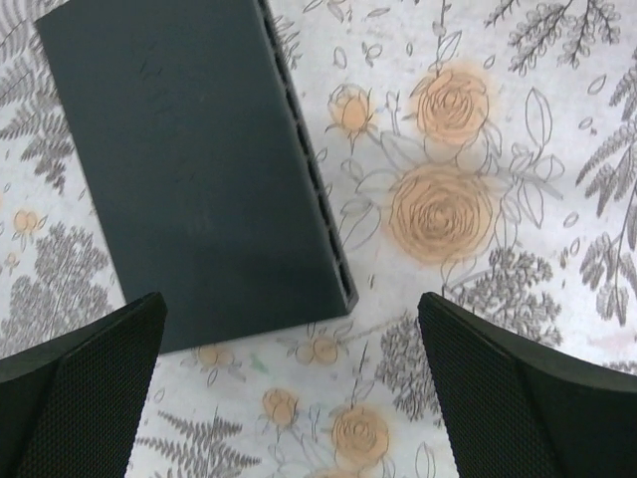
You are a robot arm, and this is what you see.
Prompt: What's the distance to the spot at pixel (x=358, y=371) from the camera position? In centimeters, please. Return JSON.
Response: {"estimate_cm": 19.2}

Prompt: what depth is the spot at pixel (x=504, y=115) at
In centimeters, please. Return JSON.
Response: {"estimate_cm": 16.3}

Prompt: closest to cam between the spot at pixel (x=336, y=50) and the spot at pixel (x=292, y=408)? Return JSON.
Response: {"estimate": "spot at pixel (x=336, y=50)"}

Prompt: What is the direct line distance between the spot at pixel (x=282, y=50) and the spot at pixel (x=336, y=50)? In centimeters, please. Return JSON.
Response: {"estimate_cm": 2.4}

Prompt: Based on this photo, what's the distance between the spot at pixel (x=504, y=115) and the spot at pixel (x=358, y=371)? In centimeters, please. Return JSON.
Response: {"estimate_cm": 12.1}

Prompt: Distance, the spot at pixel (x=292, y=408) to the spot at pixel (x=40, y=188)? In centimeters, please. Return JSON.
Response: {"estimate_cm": 17.8}

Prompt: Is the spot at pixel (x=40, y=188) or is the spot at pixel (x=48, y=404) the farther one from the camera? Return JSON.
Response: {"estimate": "spot at pixel (x=40, y=188)"}

